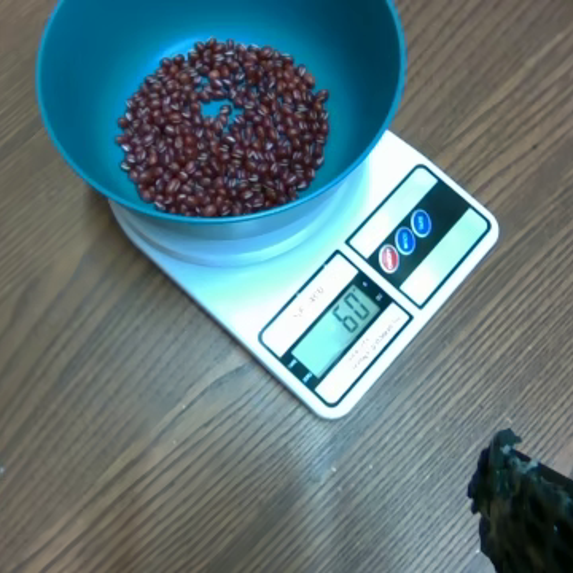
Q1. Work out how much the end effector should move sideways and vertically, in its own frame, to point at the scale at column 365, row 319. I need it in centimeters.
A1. Right: 6.9 cm / down: 6.5 cm.

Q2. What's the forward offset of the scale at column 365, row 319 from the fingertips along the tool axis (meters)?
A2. ~0.172 m.

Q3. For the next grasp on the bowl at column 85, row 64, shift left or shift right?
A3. Left.

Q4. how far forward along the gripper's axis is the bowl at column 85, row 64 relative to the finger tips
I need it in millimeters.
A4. ~220 mm.

